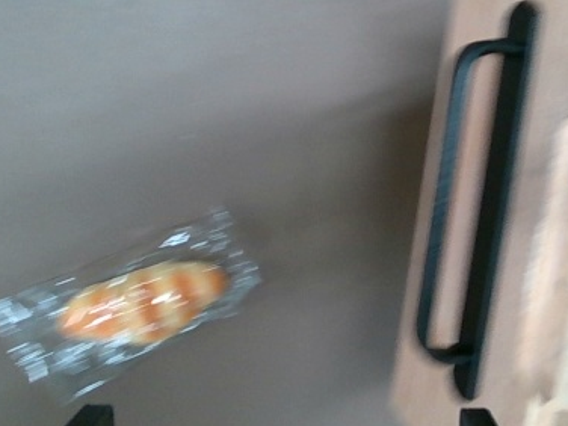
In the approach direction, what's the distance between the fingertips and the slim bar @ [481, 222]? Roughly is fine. 0.14 m.
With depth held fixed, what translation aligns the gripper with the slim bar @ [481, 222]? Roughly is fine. Right: 0.09 m and up: 0.02 m.
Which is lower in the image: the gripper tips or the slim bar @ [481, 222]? The gripper tips.
